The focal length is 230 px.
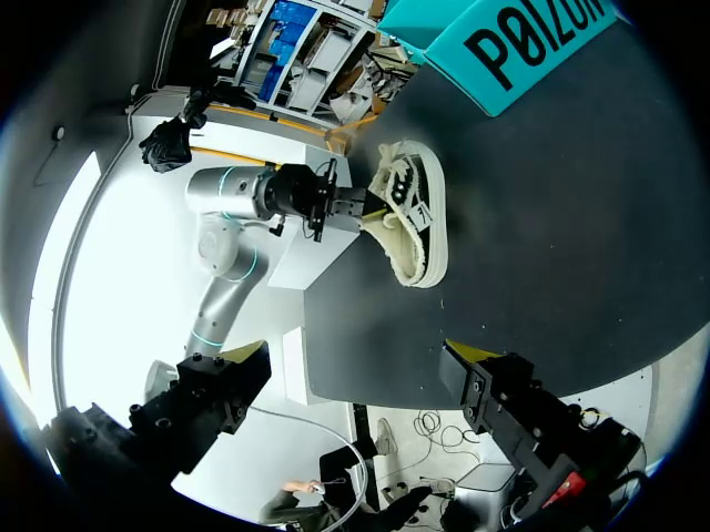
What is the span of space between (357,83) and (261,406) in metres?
2.848

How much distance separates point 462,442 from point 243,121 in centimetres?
296.6

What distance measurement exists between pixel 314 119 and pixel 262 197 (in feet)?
7.382

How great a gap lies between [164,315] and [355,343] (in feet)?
4.753

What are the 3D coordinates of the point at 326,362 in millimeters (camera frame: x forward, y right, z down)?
(614, -88, 278)

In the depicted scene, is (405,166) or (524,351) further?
(405,166)

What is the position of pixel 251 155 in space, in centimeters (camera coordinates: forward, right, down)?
(175.5, -93.9, -95.5)

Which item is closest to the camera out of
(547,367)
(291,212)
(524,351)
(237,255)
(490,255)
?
(547,367)

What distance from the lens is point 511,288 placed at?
0.233m

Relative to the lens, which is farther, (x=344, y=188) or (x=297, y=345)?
(x=297, y=345)

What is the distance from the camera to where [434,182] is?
32.4cm

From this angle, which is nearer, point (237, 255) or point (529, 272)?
point (529, 272)

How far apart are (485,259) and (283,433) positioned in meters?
1.764

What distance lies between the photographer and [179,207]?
1.378 metres

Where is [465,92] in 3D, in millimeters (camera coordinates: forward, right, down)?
(250, 159, -254)

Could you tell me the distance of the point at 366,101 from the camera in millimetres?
1987

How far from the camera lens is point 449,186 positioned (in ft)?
1.093

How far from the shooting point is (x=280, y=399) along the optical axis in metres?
1.399

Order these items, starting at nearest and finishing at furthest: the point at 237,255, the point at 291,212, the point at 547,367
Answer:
1. the point at 547,367
2. the point at 291,212
3. the point at 237,255

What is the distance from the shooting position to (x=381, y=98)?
1641 millimetres

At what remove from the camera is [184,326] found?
121.1 cm

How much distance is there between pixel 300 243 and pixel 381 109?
193.5 centimetres

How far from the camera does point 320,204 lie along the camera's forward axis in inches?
13.25
